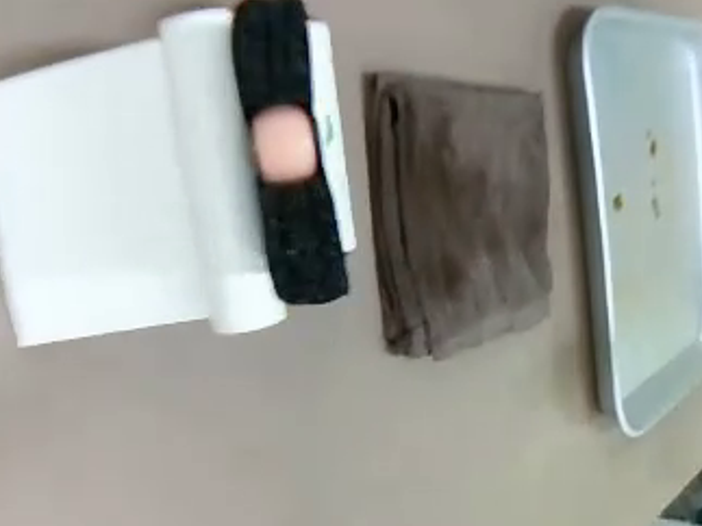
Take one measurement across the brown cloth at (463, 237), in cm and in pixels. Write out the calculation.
True span ~ 16.3 cm
Opposite edges: (451, 81), (472, 346)
Span in the image = sqrt((472 - 451)**2 + (346 - 81)**2) = 266 px
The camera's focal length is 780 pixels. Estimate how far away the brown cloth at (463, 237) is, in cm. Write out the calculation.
Distance = focal length * true span / span in the image = 780 * 16.3 / 266 = 47.8 cm
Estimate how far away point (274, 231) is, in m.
0.196
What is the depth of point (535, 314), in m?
0.551
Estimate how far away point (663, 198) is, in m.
0.720
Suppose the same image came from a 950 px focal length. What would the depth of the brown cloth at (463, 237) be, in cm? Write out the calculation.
Distance = focal length * true span / span in the image = 950 * 16.3 / 266 = 58.2 cm
